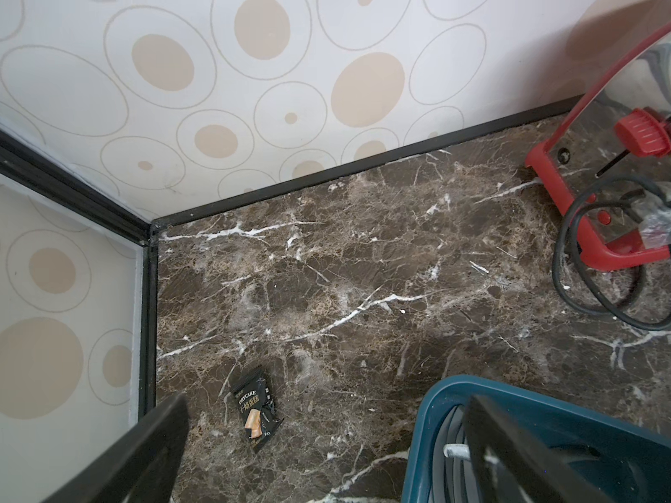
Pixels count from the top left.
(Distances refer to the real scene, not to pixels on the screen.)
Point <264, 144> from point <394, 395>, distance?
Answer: ~14.7 inches
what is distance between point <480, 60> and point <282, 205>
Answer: ~13.5 inches
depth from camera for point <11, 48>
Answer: ~9.9 inches
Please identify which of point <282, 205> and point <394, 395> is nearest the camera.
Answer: point <394, 395>
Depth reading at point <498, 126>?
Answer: ~18.7 inches
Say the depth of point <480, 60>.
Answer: ~15.5 inches
